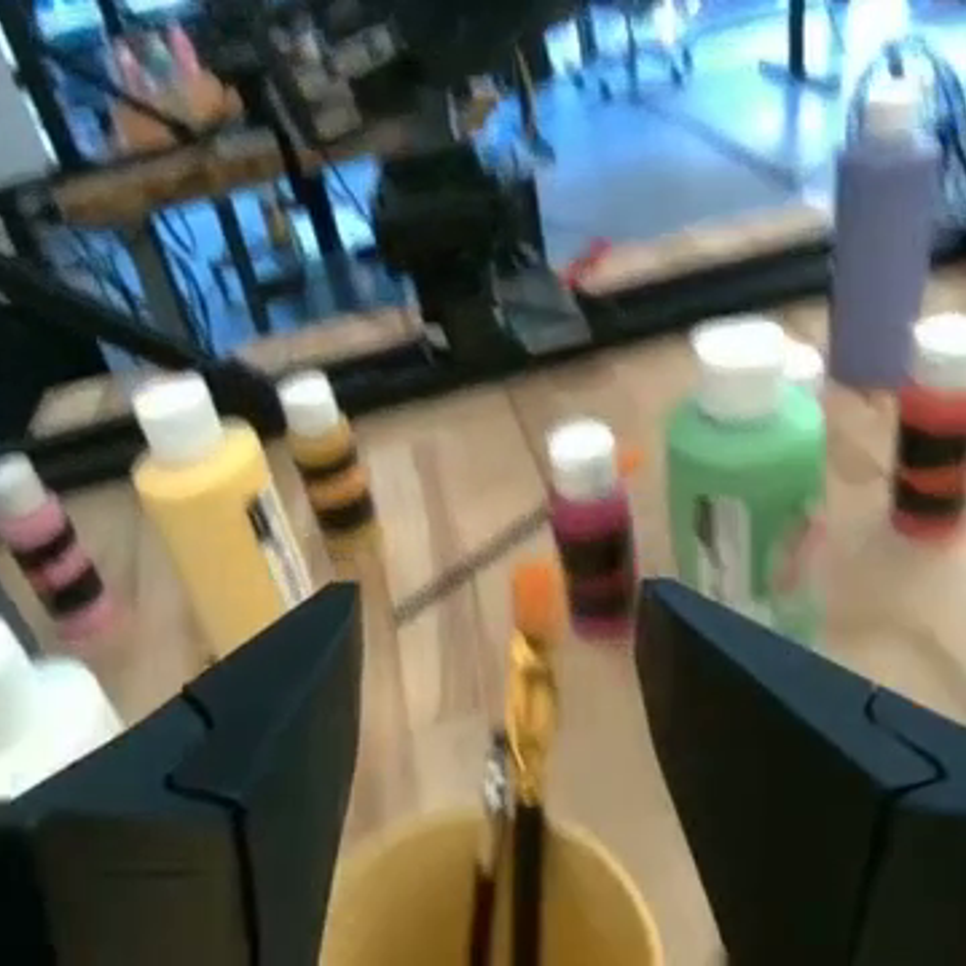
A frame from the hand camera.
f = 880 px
Camera frame question: should the TCP go up or down to point at the paintbrush at (503, 800)? Reply in plain English.
Answer:
Down, as the camera sees it.
I'm aiming for the yellow bottle at (205, 481): left or right from here? Reply in plain English.
Answer:
Left, I think.
how far forward along the gripper's pointing direction is the white bottle at (20, 715) relative to the finger tips
Reply in plain English.
Answer:
Looks like 0.09 m.
If I want the fingers aimed exactly at the white bottle at (20, 715), how do I shift them without going forward? Reply in plain English.
Answer:
Translate 0.12 m left and 0.08 m down.
Would the paintbrush at (503, 800) remain out ahead of the end effector after it moves 0.1 m forward? (yes/no)
Answer:
no
